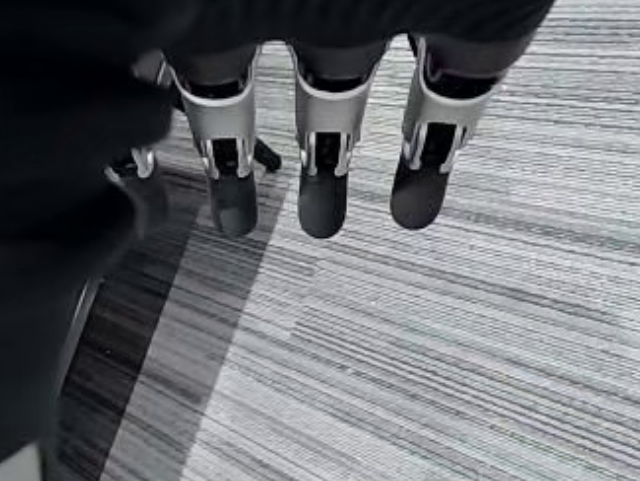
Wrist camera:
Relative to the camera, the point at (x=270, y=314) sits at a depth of 30.3 inches.
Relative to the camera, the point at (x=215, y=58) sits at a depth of 4.4 inches.
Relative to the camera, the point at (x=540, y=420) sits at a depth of 22.9 inches.
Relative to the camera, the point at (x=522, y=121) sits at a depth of 27.3 inches.
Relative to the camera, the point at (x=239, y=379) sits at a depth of 30.1 inches.
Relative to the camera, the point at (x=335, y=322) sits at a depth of 28.4 inches.
